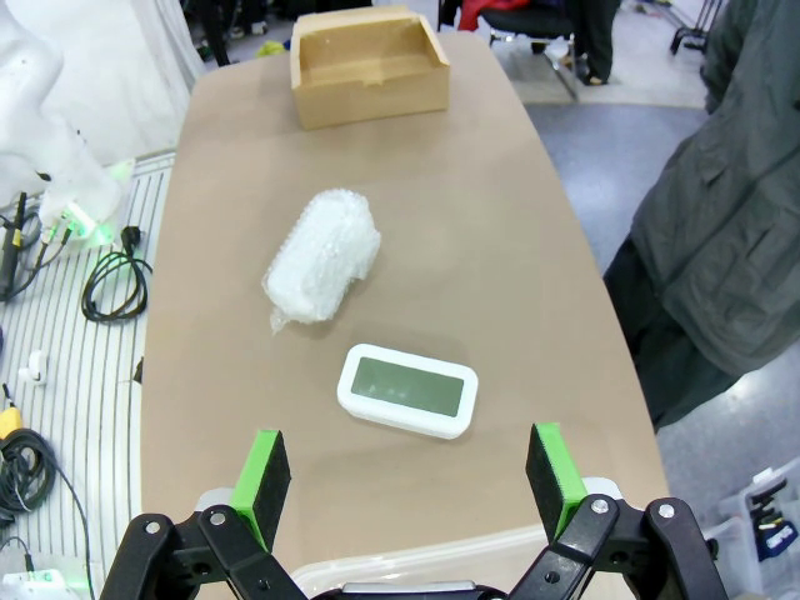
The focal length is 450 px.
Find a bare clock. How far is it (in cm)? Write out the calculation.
Pixel: (409, 390)
Endpoints: (341, 376), (473, 406)
Apparent size = √((473 − 341)² + (406 − 376)²) = 135 px
Real size ≈ 13.5 cm
Distance = focal length × real size / apparent size = 450 × 13.5 / 135 = 45.0 cm
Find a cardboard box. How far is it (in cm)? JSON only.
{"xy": [368, 61], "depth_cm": 76.9}
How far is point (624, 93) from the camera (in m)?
2.152
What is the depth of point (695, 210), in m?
0.521
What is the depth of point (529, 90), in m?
2.108
